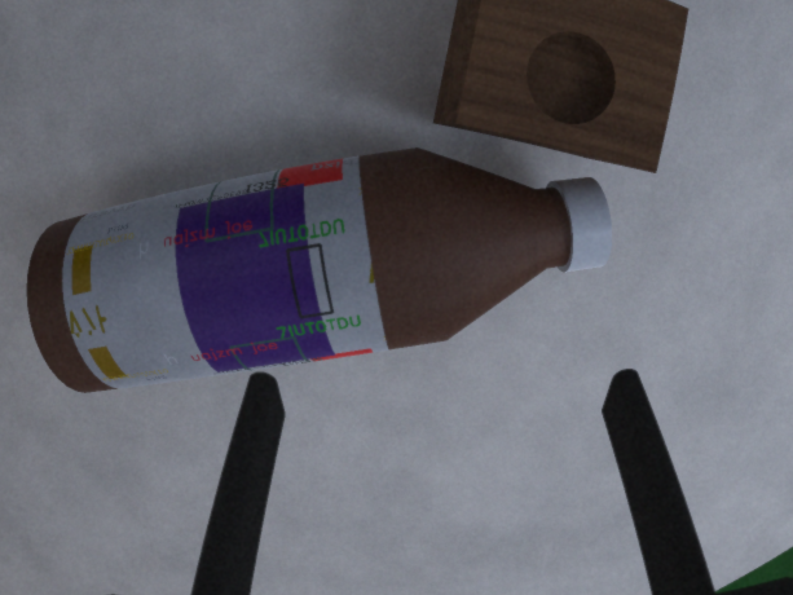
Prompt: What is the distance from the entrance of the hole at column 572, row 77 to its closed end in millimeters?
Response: 10

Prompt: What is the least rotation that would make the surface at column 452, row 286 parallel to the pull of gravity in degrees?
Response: 62

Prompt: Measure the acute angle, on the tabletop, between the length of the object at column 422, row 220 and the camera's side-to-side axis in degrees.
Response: 9

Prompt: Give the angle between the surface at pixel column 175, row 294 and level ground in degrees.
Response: 10

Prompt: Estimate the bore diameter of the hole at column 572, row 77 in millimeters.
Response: 26

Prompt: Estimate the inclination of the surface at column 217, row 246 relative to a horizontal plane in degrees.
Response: 31

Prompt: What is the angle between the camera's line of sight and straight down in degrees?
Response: 18

